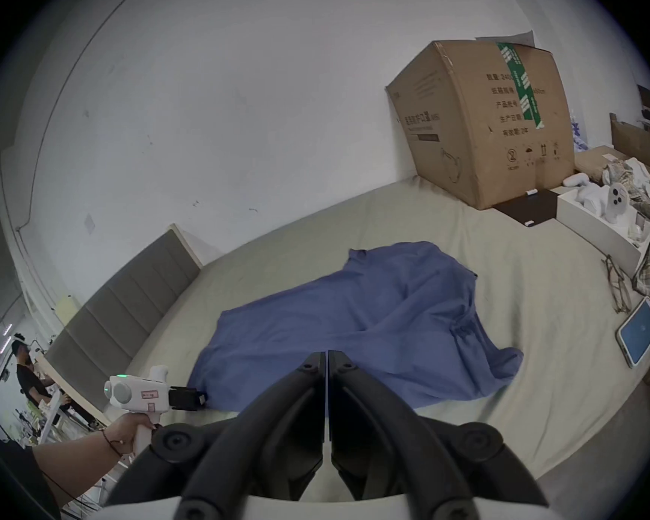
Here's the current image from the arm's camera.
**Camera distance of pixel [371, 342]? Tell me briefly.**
About 32 cm from the camera.

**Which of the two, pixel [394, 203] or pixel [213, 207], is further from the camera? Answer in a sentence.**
That would be pixel [213, 207].

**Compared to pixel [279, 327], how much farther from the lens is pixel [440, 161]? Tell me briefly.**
Looks like 21 cm.

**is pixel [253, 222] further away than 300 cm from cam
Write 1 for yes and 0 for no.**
0

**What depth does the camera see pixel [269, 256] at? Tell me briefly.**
Around 88 cm.

